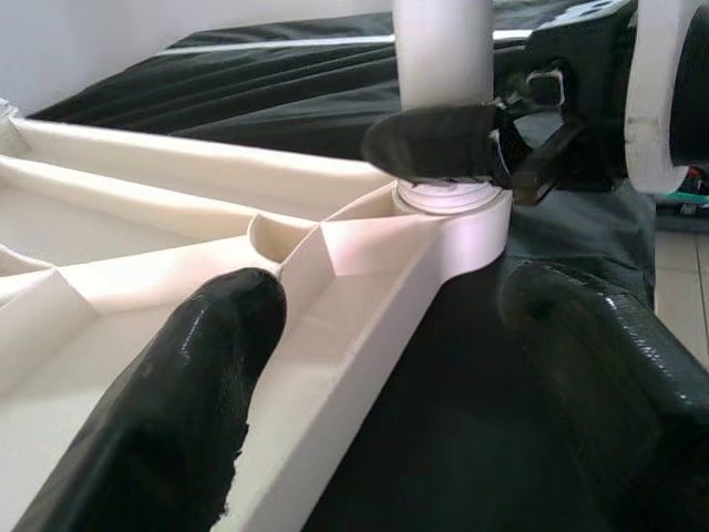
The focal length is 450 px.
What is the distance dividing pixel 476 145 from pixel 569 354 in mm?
95

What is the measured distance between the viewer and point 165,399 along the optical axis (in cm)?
6.0

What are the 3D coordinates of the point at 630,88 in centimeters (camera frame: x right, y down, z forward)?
(7.9, -5.2, 13.1)

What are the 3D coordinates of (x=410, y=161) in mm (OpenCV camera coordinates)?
(20, -41, 174)

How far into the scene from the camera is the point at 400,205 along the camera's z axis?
0.221 m

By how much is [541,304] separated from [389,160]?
0.111 metres

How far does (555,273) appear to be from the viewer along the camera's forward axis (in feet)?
0.280

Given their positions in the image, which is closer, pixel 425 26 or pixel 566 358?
pixel 566 358

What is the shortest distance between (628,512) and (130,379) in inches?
2.85

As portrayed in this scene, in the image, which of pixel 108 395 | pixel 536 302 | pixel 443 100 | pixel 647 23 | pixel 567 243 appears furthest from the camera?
pixel 567 243

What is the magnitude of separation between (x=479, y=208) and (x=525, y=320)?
0.410 ft

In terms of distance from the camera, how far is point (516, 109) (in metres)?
0.160

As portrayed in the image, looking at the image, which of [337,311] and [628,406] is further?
[337,311]

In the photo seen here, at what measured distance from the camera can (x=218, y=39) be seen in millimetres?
831

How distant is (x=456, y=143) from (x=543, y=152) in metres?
0.029

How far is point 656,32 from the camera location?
0.400ft

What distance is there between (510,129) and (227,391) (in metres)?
0.129

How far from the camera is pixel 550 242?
246 mm

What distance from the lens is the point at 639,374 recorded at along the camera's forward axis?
0.203 feet

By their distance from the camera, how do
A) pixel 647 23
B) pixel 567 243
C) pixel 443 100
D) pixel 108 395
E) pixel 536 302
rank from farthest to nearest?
1. pixel 567 243
2. pixel 443 100
3. pixel 647 23
4. pixel 536 302
5. pixel 108 395

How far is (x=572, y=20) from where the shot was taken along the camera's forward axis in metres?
0.139

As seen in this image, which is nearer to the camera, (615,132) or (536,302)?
(536,302)

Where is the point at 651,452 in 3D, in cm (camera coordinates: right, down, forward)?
(3.9, 2.5, 6.0)
